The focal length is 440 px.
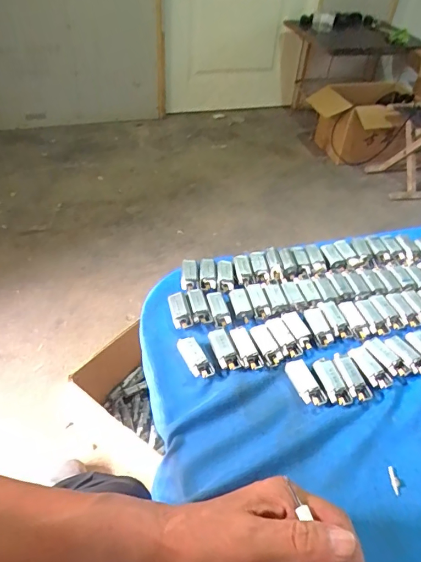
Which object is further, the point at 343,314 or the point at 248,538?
the point at 343,314

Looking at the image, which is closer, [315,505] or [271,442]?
[315,505]

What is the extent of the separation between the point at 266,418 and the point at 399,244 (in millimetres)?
313

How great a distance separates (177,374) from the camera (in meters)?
0.413

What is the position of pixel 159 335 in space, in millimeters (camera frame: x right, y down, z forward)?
(-52, 56, 444)

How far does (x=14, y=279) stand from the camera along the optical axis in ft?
4.797

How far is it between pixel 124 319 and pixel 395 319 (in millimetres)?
910

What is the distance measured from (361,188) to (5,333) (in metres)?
1.469

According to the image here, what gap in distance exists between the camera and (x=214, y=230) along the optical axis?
1644mm

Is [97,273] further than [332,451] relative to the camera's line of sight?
Yes

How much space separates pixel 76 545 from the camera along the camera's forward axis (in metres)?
0.265

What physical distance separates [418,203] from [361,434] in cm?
167.5

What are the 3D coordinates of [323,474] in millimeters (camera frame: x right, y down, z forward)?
(91, 156, 351)

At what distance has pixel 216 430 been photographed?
1.218ft

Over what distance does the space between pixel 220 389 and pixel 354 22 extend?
7.326 feet

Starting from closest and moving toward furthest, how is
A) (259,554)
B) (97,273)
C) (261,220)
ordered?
(259,554) → (97,273) → (261,220)

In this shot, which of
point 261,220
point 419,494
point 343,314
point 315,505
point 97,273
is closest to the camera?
point 315,505

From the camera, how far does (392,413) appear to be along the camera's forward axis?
39.4 cm

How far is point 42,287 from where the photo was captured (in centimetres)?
133.8

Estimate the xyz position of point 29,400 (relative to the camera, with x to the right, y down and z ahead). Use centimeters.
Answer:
(-44.9, 29.8, 108.4)

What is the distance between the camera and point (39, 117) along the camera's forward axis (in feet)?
6.806

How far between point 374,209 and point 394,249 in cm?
133.4

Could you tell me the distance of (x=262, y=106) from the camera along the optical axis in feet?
7.935
